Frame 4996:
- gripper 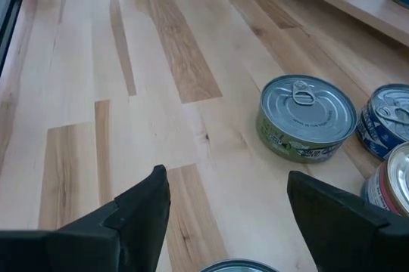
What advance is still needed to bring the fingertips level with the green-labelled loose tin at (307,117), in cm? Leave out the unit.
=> 11.1
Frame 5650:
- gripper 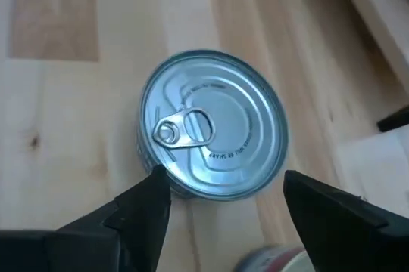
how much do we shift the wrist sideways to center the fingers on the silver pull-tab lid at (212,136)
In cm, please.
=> 0.9 to the left
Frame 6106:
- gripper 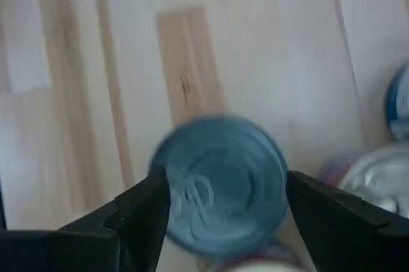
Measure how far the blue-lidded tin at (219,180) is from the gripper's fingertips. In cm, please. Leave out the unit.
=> 3.4
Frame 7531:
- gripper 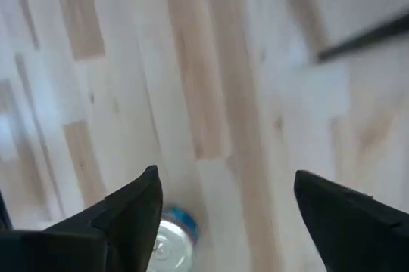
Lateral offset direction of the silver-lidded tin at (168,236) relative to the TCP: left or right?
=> left
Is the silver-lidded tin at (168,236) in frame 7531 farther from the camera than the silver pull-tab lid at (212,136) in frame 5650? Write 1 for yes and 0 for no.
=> 1
